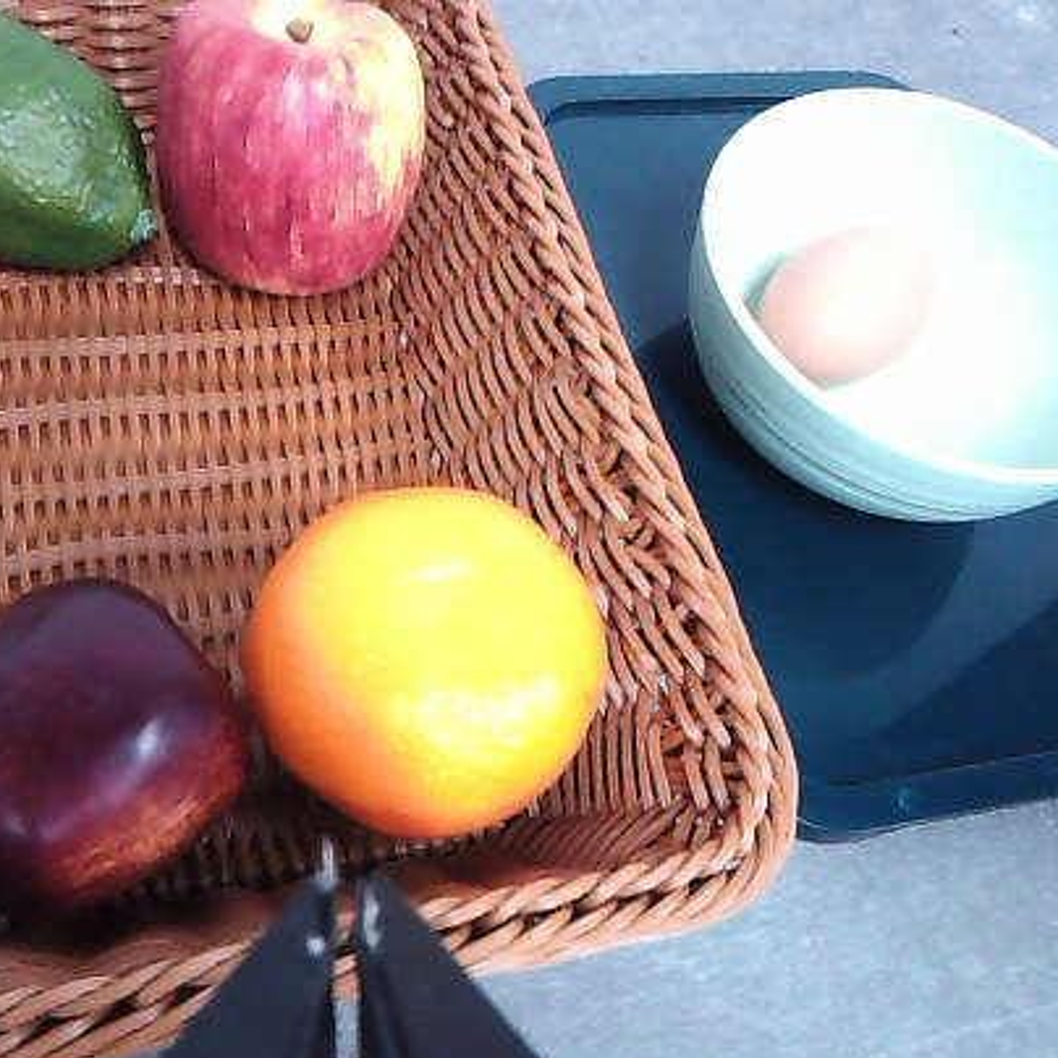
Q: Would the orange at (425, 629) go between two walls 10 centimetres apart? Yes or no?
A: yes
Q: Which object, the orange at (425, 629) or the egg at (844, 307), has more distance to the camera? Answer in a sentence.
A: Of the orange at (425, 629) and the egg at (844, 307), the camera is farther from the egg.
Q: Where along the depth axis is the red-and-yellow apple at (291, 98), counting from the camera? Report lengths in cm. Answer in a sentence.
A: From where the picture was taken, the red-and-yellow apple at (291, 98) is about 28.6 centimetres away.
